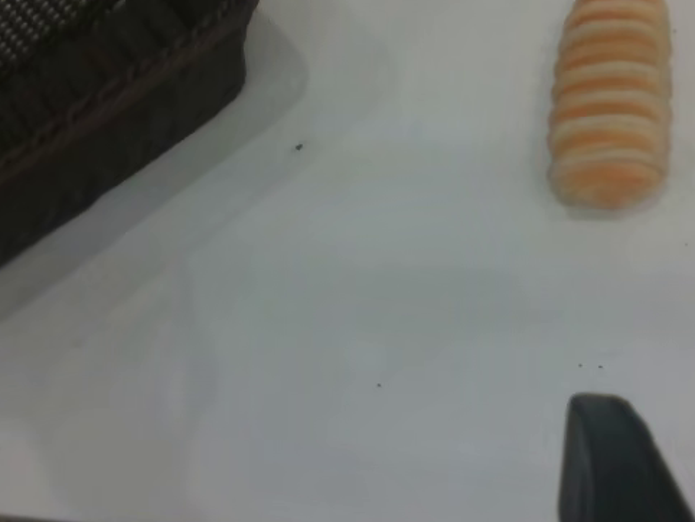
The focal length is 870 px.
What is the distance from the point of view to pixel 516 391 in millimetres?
449

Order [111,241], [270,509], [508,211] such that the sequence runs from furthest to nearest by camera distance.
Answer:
[111,241] > [508,211] > [270,509]

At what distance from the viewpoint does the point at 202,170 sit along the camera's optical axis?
562 mm

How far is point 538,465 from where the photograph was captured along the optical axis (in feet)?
1.410

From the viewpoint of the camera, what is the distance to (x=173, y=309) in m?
0.519

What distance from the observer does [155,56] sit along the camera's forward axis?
1.517 ft

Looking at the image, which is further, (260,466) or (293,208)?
(293,208)

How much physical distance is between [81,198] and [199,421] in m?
0.163

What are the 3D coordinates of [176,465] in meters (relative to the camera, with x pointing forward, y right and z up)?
(0.475, -0.092, -0.109)

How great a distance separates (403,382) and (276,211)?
0.454 ft

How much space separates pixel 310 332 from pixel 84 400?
0.448 feet

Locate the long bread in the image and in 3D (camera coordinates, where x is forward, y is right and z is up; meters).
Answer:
(612, 91), at (0.474, 0.143, 0.092)

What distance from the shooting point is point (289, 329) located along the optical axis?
1.626 ft

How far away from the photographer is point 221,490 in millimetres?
462

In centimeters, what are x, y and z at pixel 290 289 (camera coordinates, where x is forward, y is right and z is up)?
(50.7, -3.3, -1.6)

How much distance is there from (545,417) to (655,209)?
131 mm

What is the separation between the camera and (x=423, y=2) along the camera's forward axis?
0.584 meters

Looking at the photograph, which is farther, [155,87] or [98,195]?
[98,195]
